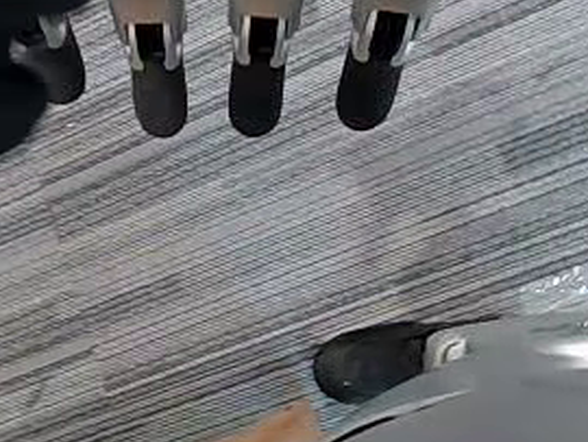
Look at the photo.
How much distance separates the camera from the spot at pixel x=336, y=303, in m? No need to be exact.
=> 0.63 metres
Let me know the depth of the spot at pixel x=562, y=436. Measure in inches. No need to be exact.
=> 5 inches
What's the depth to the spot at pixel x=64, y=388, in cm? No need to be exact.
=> 66 centimetres
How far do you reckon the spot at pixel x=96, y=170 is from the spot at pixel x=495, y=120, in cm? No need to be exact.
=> 39 centimetres
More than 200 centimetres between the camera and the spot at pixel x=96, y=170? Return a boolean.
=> false
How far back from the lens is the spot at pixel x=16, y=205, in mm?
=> 681 millimetres
